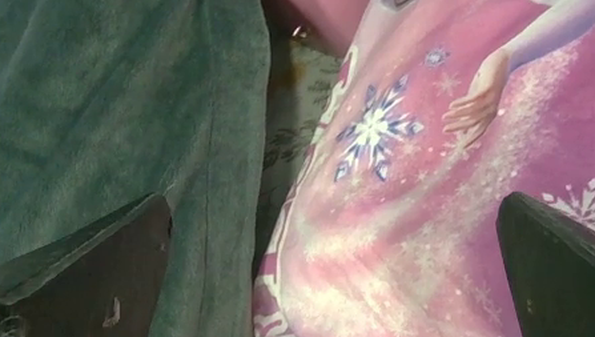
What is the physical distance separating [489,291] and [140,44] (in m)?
0.23

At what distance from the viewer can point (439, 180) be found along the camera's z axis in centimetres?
28.6

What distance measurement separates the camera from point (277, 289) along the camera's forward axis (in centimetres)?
35.3

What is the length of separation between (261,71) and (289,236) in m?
0.10

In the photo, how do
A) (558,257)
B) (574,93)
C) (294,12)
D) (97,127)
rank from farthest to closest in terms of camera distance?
(294,12), (97,127), (574,93), (558,257)

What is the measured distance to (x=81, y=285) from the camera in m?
0.10

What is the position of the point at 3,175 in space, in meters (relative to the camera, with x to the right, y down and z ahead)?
(-0.159, 0.003, 0.323)

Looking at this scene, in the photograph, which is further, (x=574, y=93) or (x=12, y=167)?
(x=12, y=167)

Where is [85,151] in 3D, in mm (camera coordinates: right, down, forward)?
(-110, -10, 310)

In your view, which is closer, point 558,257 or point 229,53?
point 558,257

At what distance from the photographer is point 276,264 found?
14.16 inches

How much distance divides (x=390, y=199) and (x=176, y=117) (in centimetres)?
12.8

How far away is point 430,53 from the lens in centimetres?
32.0

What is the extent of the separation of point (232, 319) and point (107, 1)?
19.7cm

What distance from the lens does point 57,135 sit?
315mm

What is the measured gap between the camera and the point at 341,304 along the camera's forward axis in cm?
31.6

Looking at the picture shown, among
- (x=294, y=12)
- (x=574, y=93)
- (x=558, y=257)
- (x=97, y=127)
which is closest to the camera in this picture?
(x=558, y=257)

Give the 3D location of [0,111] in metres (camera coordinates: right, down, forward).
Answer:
(-0.166, -0.033, 0.332)

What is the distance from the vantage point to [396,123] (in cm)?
31.9

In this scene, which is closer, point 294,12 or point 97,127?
point 97,127

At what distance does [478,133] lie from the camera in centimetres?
28.8

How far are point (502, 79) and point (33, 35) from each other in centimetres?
26.6

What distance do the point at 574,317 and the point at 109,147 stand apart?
26.2cm
